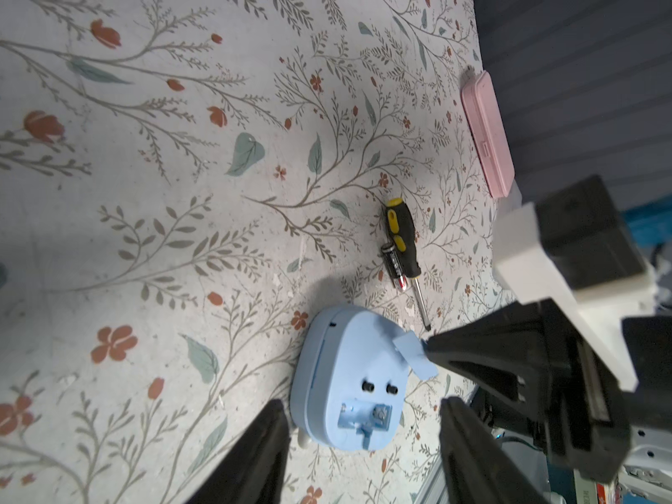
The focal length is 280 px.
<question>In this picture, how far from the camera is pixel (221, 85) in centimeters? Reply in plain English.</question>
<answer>The distance between the lens and pixel (221, 85) is 18.3 cm.</answer>
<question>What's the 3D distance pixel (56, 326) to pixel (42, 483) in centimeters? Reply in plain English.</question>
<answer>The distance of pixel (56, 326) from pixel (42, 483) is about 5.8 cm.</answer>
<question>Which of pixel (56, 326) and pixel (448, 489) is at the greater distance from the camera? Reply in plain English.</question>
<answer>Between pixel (448, 489) and pixel (56, 326), the one that lies farther from the camera is pixel (56, 326).</answer>
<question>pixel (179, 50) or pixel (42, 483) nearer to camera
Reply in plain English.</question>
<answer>Depth-wise, of pixel (179, 50) and pixel (42, 483), the nearer is pixel (42, 483).</answer>
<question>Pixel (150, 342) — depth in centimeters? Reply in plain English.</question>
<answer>From the lens, pixel (150, 342) is about 15.0 cm away.</answer>
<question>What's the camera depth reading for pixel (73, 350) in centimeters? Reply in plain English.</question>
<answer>Pixel (73, 350) appears at a camera distance of 13.2 cm.</answer>
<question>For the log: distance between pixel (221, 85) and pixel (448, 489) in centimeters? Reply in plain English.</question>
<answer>The distance of pixel (221, 85) from pixel (448, 489) is about 22.0 cm.</answer>
